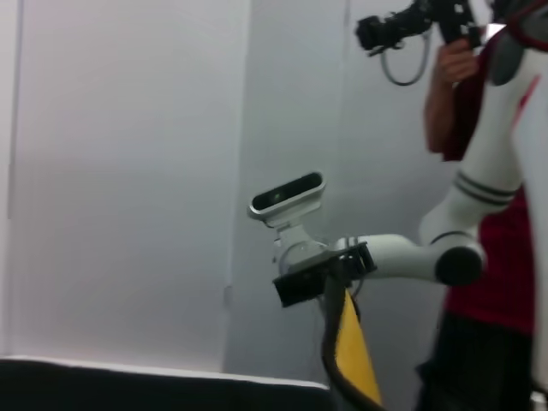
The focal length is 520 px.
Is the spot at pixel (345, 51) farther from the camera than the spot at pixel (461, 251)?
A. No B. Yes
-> B
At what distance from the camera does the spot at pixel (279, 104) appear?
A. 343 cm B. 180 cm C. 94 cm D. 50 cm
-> C
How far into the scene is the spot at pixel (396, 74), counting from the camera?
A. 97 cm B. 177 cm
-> A
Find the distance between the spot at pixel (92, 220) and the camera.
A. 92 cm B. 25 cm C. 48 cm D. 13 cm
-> A
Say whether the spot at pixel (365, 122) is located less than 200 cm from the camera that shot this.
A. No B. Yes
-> B
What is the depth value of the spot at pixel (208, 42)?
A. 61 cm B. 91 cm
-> B
